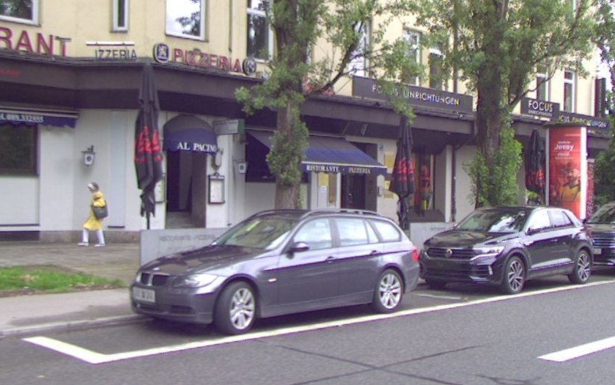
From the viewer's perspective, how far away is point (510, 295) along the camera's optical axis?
12.3 m

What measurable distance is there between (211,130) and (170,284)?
40.3ft

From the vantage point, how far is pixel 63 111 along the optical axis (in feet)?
63.0

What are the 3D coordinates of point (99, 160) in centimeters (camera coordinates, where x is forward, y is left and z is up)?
(1967, 571, 84)

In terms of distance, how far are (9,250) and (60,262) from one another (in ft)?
9.48

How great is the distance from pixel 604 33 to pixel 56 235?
16.0 metres

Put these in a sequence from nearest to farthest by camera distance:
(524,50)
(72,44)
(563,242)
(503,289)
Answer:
(503,289) < (563,242) < (72,44) < (524,50)

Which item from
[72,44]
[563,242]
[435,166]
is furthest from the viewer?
[435,166]

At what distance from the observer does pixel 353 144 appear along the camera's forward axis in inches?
1013

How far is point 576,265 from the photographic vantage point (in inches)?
570

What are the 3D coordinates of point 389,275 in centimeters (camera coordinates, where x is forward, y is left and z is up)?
(1046, -116, -114)

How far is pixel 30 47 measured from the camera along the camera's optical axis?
18765mm

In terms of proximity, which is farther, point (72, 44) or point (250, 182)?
point (250, 182)

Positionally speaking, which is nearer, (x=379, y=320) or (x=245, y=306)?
(x=245, y=306)

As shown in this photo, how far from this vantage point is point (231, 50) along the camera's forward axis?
2240 cm

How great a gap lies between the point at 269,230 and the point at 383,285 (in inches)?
73.6

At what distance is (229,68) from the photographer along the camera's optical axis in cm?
2024

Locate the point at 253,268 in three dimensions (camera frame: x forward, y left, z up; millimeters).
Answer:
(8705, 653, -886)

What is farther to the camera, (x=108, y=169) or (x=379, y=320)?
(x=108, y=169)

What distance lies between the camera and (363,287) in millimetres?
9951

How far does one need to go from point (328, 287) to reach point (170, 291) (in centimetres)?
218

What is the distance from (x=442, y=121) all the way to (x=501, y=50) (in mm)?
8371

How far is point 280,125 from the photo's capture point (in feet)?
54.0
